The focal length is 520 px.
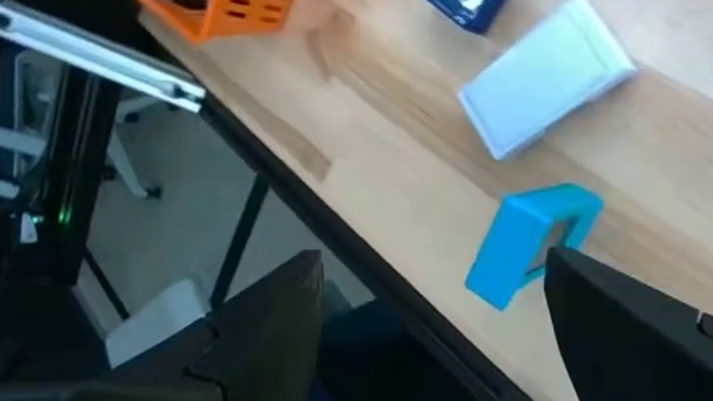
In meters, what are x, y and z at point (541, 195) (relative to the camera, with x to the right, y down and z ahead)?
(0.062, -0.002, 0.172)

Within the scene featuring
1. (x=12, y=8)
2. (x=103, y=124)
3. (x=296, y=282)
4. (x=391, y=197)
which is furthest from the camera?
(x=103, y=124)

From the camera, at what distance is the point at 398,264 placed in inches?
10.57

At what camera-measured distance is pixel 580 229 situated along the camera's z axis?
0.650 feet

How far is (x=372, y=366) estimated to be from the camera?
0.560m

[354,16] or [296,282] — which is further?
[354,16]

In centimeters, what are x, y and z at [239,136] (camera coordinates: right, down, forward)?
(-7.6, -4.2, 34.8)

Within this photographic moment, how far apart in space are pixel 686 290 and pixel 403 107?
0.479ft

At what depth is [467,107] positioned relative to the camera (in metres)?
0.215

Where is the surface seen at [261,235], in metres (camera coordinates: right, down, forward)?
(-0.280, 0.105, 1.601)

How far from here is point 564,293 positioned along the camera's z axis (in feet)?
0.318

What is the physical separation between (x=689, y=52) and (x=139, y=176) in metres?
2.099

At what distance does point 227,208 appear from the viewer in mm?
1691

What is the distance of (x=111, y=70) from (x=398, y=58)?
214mm

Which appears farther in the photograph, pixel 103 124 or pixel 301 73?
pixel 103 124

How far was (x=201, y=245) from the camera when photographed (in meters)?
1.805

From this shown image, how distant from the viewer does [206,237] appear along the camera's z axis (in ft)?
5.838

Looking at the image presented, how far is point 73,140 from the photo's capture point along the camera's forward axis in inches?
18.95

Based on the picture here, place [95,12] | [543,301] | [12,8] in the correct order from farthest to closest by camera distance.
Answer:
[95,12] > [12,8] > [543,301]

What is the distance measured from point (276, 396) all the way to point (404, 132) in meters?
0.195

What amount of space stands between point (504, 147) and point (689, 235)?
2.92 inches

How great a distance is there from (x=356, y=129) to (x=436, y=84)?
0.054m

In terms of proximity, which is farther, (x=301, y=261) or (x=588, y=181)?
(x=588, y=181)
